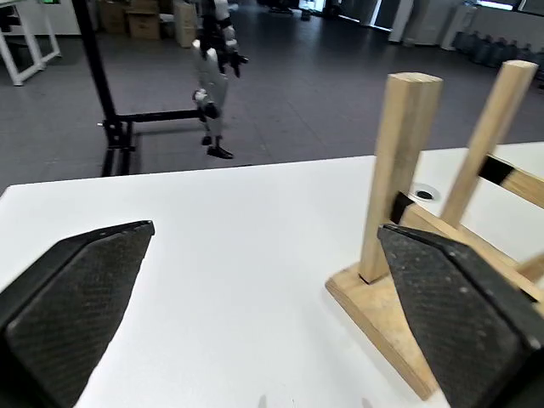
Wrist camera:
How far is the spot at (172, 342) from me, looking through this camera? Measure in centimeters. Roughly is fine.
26 centimeters
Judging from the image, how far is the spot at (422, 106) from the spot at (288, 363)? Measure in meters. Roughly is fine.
0.25 meters
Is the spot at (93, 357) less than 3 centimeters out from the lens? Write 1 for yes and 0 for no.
0
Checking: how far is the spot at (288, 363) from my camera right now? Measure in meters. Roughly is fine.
0.25 meters
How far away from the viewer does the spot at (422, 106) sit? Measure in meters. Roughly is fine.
0.18 meters
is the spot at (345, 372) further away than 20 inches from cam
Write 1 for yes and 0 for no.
0
